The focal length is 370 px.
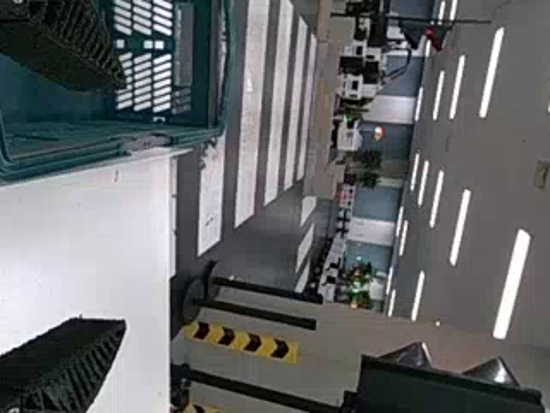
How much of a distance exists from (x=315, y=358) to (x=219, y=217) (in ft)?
4.131

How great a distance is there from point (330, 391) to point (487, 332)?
2.839 metres

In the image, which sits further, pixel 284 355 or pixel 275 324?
pixel 275 324

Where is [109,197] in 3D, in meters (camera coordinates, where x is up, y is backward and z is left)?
(0.013, -0.498, 0.224)

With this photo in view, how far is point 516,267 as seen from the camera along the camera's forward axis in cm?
377.9

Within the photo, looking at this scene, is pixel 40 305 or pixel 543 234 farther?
pixel 543 234

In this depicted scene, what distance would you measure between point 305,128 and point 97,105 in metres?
5.768

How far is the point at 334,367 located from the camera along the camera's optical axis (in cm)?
243.0

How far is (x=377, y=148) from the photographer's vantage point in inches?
531.11

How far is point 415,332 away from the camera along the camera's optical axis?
2822 millimetres

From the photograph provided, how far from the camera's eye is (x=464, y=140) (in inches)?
260.74

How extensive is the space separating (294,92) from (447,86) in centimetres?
572.2

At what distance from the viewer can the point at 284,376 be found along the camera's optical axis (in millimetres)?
2520

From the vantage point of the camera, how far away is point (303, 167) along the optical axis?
6372 mm

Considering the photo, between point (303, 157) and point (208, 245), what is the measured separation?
12.147ft

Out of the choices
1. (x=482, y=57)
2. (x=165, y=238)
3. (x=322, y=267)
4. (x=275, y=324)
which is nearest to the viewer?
(x=165, y=238)

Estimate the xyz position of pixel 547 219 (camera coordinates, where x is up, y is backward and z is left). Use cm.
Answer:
(-11.6, -335.5, -243.9)

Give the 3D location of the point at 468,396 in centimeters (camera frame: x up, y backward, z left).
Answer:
(-78.8, -154.7, -80.0)

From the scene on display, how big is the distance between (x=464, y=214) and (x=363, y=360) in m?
5.062

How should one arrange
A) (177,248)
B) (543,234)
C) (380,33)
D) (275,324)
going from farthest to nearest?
(380,33)
(543,234)
(275,324)
(177,248)

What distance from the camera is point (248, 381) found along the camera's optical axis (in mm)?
2587

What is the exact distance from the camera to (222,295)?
3295mm

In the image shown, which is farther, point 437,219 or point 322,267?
point 322,267
